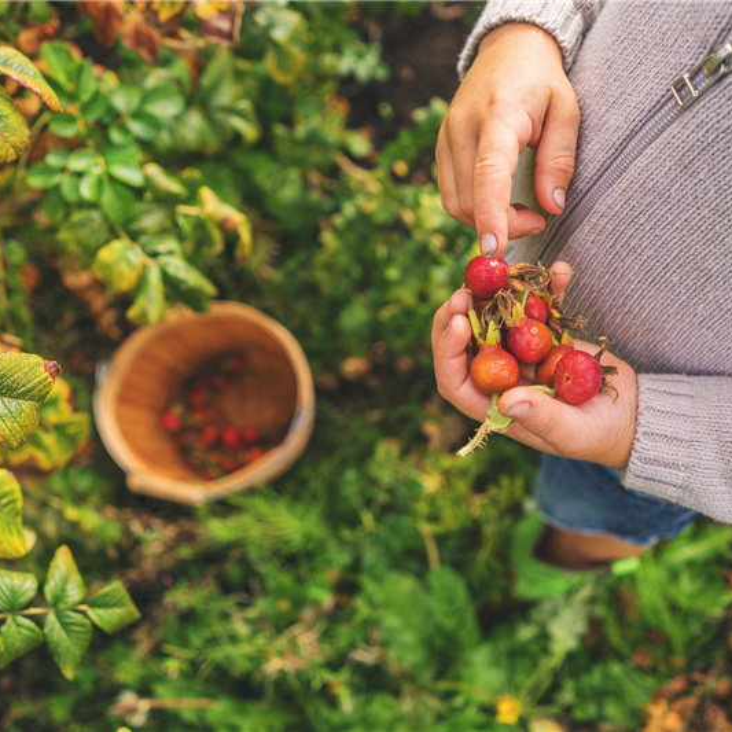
How about the wooden bucket, does it exceed 10 centimetres across?
Answer: Yes
wondering how long the cluster of red berries seen at (526, 333) is
Answer in centimeters.
Answer: 9.3 centimetres
distance camera the wooden bucket
Answer in centimeters.
Answer: 81.0 centimetres
